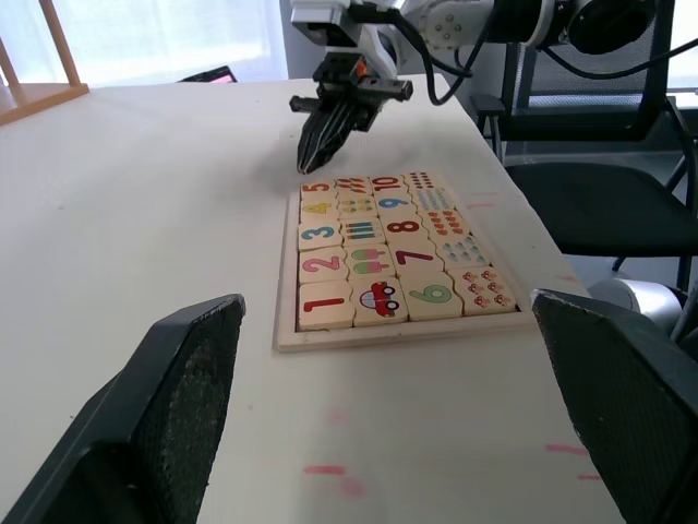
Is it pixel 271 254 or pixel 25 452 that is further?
pixel 271 254

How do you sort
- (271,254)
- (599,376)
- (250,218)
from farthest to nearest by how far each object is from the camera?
(250,218), (271,254), (599,376)

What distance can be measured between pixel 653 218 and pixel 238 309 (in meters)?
0.99

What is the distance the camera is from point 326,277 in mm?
244

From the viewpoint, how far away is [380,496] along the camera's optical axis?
0.14 metres

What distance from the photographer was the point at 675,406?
59 mm

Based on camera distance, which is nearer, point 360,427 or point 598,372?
point 598,372

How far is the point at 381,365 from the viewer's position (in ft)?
0.64

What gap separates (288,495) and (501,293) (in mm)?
144

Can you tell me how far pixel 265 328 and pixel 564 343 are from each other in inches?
6.16

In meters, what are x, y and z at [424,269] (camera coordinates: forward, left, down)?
(0.246, -0.044, 0.004)

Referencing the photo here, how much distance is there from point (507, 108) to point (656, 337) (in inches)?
46.14

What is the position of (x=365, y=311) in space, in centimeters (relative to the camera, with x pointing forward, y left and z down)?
(21.7, -0.9, 2.5)

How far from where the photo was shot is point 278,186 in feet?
1.19

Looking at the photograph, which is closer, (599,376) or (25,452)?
(599,376)

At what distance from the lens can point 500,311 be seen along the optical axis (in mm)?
218

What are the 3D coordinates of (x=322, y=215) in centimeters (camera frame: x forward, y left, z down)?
(30.8, 1.9, -3.4)

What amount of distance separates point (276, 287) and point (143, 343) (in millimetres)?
176

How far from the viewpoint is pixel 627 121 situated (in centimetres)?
106.4

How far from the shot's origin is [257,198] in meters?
0.35

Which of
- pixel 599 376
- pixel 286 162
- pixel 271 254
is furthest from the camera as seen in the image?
pixel 286 162

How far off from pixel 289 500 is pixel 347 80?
317 millimetres

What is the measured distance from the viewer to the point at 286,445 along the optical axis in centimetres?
16.2
